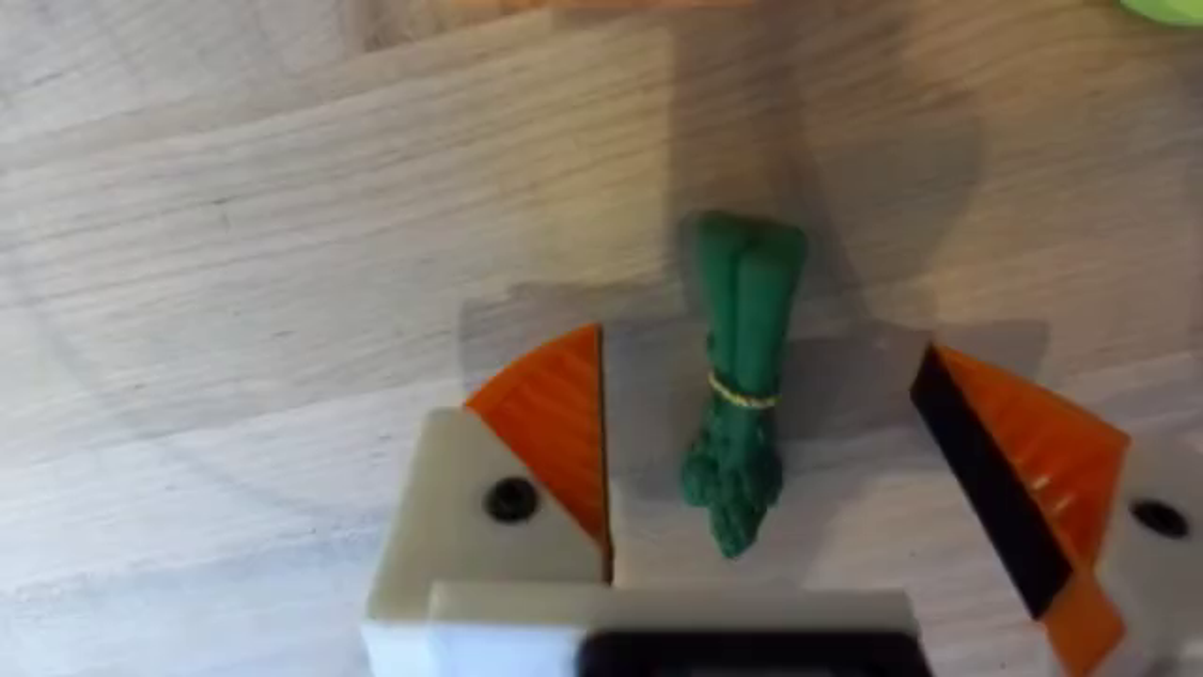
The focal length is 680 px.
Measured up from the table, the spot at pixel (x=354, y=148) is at 0 cm.
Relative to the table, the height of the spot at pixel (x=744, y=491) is 3 cm.
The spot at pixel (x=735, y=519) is 3 cm above the table.
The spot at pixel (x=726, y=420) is 2 cm above the table.
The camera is 19 cm above the table.
